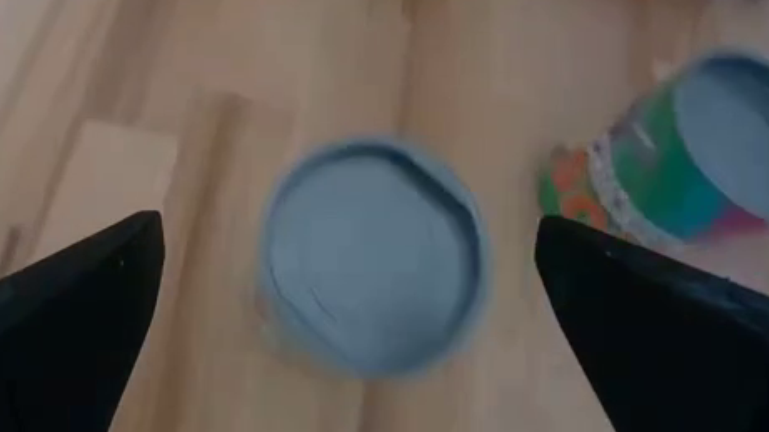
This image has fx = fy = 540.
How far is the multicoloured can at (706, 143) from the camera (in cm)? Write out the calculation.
Physical size ≈ 6.1 cm
Edge pixels: (692, 63), (724, 236)
Size in pixels = √((724 − 692)² + (236 − 63)²) = 176 px
Distance = focal length × physical size ÷ size in pixels = 540 × 6.1 ÷ 176 = 18.7 cm
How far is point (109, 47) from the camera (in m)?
0.242
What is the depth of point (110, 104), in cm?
23.2
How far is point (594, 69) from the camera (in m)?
0.287
